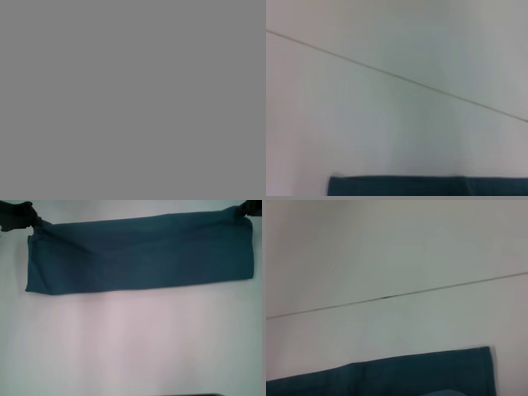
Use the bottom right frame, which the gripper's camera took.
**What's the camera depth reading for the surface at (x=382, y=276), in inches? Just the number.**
17.5

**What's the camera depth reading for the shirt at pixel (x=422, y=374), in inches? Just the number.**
11.9

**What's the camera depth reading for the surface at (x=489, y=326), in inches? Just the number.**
11.9

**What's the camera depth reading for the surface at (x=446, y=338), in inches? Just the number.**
12.5

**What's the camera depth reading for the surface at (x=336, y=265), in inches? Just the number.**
20.9

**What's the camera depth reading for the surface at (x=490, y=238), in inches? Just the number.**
15.3

